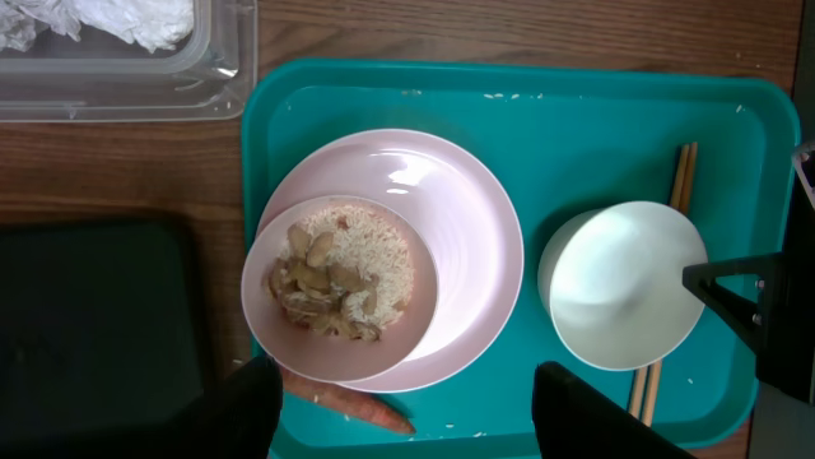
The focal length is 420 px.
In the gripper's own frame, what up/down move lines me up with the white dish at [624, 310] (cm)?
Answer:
down by 12.6cm
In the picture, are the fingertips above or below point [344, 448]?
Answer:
above
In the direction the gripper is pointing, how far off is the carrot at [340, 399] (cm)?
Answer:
roughly 14.0cm
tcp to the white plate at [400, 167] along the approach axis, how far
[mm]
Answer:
roughly 207mm
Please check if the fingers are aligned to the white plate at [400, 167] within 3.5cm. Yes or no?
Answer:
yes
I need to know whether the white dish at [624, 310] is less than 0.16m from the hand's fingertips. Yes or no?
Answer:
no
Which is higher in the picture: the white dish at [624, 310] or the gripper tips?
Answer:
the white dish at [624, 310]
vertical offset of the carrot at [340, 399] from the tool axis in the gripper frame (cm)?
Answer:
down by 16.4cm
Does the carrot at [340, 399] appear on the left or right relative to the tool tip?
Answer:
left
